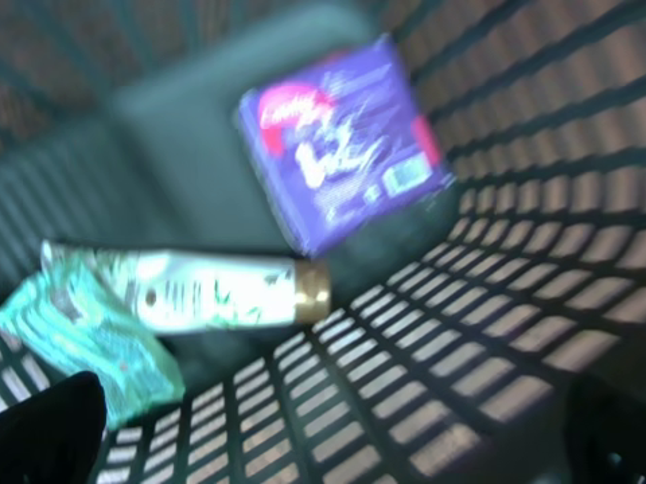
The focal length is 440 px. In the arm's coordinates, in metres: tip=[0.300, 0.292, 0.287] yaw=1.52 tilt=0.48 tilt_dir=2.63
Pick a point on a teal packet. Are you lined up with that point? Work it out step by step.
Teal packet: at (62, 313)
Where the gripper would land: (254, 280)
Error right in the picture ≈ -0.125 m
Error up in the picture ≈ -0.020 m
Picture right, in the arm's axes = (cos(yaw), sin(yaw)) = (cos(1.52), sin(1.52)) = (0.051, 0.999)
Picture up, in the arm's axes = (-sin(yaw), cos(yaw)) = (-0.999, 0.051)
Move = error right × picture right + error up × picture up = -0.125 × (0.051, 0.999) + (-0.020) × (-0.999, 0.051) = (0.014, -0.126) m
Target = tip + move = (0.300, 0.292) + (0.014, -0.126) = (0.314, 0.166) m
Distance to move = √(0.014² + (-0.126)²) = 0.127 m
Lined up (within 0.02 m)? 0.127 ≥ 0.02, so no
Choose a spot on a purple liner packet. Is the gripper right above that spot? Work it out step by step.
Purple liner packet: at (334, 127)
Where the gripper would land: (254, 280)
Error right in the picture ≈ 0.053 m
Error up in the picture ≈ 0.110 m
Picture right, in the arm's axes = (cos(yaw), sin(yaw)) = (cos(1.52), sin(1.52)) = (0.051, 0.999)
Picture up, in the arm's axes = (-sin(yaw), cos(yaw)) = (-0.999, 0.051)
Move = error right × picture right + error up × picture up = 0.053 × (0.051, 0.999) + 0.110 × (-0.999, 0.051) = (-0.107, 0.059) m
Target = tip + move = (0.300, 0.292) + (-0.107, 0.059) = (0.193, 0.351) m
Distance to move = √((-0.107)² + 0.059²) = 0.122 m
Lined up (within 0.02 m)? 0.122 ≥ 0.02, so no
